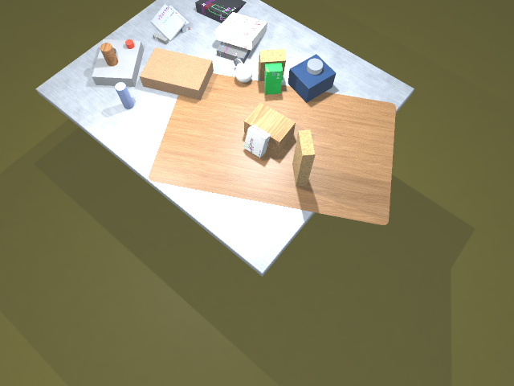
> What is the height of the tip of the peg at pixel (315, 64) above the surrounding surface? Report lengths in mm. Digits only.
19
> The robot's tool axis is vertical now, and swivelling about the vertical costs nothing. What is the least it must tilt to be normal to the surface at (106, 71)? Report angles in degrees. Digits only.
0
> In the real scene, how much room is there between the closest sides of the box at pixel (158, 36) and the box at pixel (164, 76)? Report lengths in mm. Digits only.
63
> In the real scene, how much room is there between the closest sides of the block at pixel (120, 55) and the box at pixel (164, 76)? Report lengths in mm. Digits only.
26
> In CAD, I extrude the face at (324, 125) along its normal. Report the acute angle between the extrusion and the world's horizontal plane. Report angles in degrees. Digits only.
90
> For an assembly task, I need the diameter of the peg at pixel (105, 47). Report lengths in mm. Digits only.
36
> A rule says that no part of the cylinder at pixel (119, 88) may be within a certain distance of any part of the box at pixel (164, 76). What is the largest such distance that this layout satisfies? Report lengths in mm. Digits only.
67
